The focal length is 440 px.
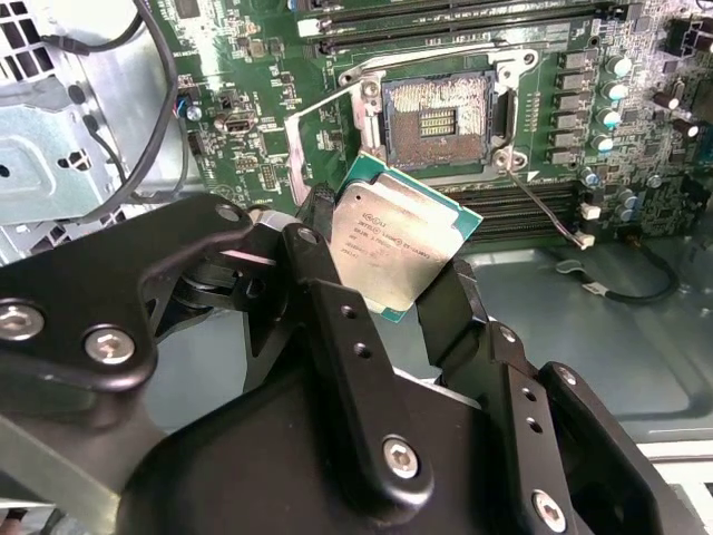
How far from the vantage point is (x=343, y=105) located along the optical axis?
24.0 centimetres

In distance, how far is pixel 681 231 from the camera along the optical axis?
10.99 inches

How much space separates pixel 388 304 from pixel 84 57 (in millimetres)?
222

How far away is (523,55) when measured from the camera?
8.73 inches

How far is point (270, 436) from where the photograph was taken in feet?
0.218

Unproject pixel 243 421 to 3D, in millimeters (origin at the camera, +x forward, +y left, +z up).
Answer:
(67, 17, -24)

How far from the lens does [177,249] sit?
9.0cm

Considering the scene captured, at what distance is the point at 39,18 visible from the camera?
0.226 meters

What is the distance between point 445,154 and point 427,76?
4.5cm

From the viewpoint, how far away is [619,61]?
220 mm

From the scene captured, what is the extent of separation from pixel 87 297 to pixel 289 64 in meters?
0.193

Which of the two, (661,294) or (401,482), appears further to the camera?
(661,294)

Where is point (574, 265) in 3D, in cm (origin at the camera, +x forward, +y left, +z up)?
(27.4, -13.7, -0.1)

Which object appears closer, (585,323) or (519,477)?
(519,477)

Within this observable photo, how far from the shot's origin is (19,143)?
0.173m

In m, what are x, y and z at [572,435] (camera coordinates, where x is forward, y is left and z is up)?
(0.106, -0.053, -0.041)

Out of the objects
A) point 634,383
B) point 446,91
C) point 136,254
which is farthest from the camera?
point 446,91

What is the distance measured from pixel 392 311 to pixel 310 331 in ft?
0.246

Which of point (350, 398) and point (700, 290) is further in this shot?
point (700, 290)

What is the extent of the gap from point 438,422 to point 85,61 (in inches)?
10.57

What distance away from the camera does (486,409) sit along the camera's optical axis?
9.7cm

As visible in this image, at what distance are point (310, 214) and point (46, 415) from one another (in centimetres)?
8.8

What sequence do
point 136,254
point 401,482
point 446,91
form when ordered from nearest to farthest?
point 401,482 < point 136,254 < point 446,91
